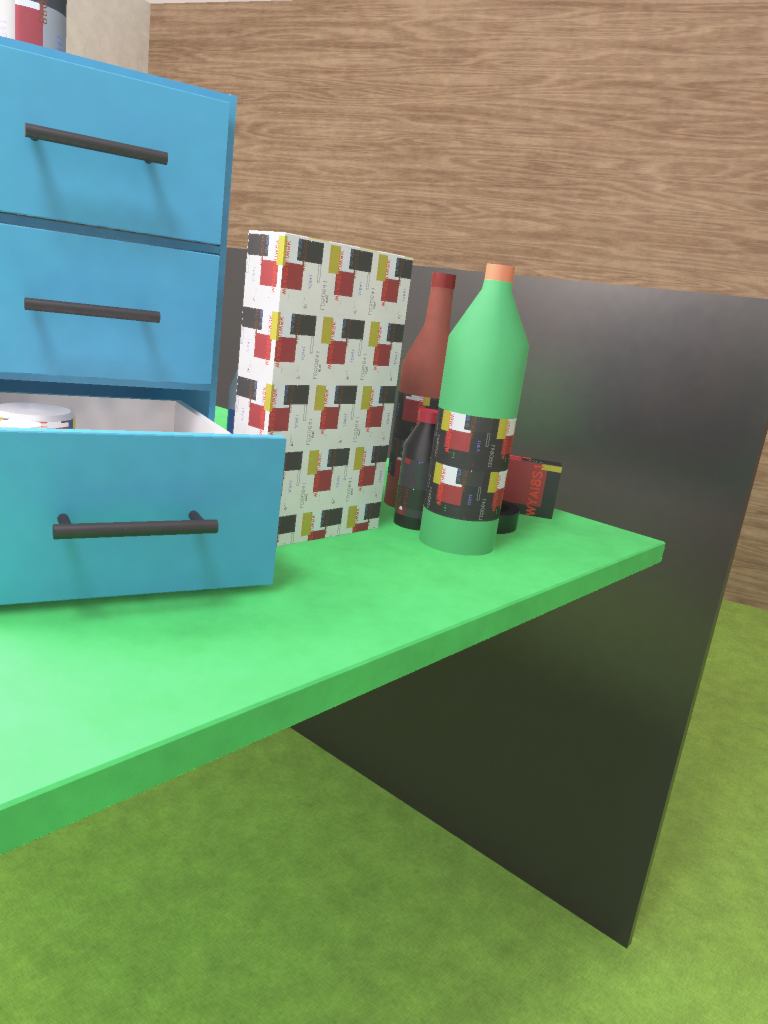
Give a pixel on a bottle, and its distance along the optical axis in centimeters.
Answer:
(476, 421), 81.2 centimeters

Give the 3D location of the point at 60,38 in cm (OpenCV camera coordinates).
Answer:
(-36.2, -53.0, 85.6)

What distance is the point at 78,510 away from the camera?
574mm

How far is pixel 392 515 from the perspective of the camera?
97.1cm

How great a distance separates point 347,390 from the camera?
2.654 feet

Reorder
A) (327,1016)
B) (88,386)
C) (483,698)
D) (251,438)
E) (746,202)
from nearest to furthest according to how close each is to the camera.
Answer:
1. (251,438)
2. (88,386)
3. (327,1016)
4. (483,698)
5. (746,202)

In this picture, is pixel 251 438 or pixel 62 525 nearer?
pixel 62 525

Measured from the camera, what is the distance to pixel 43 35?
837mm

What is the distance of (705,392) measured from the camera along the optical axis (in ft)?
4.100

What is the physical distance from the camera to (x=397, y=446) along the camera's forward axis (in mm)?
993

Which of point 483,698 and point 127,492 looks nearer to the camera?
point 127,492

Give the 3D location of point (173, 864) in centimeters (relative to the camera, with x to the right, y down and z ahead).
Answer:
(-42.1, 70.4, 152.8)

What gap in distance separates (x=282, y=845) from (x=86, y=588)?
1.212 meters

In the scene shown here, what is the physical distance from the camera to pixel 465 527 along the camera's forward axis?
0.843 m

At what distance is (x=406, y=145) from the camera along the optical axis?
12.262 feet

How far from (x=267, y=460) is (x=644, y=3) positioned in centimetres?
352.8

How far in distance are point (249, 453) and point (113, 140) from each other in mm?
333

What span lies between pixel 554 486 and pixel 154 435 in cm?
61.4
